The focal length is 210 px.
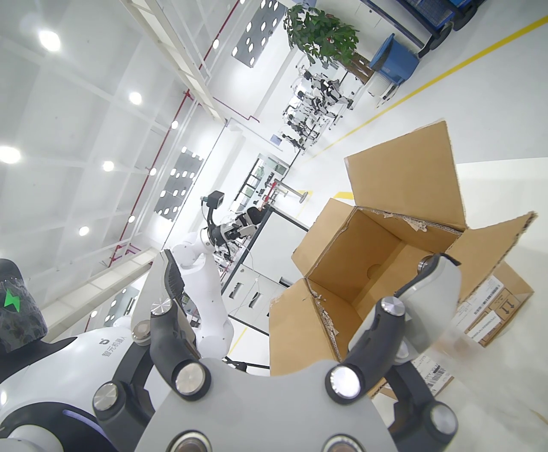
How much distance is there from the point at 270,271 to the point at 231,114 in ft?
15.156

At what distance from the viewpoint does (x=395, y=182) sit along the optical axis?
13.57 inches

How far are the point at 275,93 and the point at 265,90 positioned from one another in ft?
0.796

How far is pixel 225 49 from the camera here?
4.201 metres

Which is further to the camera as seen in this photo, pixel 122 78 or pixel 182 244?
pixel 122 78

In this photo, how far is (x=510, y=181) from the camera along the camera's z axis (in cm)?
35.8

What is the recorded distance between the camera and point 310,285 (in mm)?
504

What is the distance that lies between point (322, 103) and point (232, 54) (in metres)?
2.220

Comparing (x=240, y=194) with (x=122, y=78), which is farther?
(x=240, y=194)

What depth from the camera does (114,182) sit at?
136.94 inches

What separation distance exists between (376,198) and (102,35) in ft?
11.739

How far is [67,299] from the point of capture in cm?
324.1

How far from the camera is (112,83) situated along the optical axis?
263.1 centimetres

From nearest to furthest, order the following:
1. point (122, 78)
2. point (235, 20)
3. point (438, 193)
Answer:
point (438, 193) → point (122, 78) → point (235, 20)

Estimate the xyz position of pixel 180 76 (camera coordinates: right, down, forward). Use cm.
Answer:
(-184.1, -243.0, 363.5)

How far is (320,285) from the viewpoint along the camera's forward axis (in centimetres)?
54.0

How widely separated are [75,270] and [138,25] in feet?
13.267

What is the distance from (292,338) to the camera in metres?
0.405

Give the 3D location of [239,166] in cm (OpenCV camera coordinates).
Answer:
(-101.4, -109.0, 494.5)

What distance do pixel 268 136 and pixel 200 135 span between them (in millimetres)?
1579

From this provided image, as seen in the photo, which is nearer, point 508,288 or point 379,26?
point 508,288

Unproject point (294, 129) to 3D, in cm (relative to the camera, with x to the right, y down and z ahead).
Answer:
(27.3, -187.3, 476.5)

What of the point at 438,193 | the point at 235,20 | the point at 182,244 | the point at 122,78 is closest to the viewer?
the point at 438,193
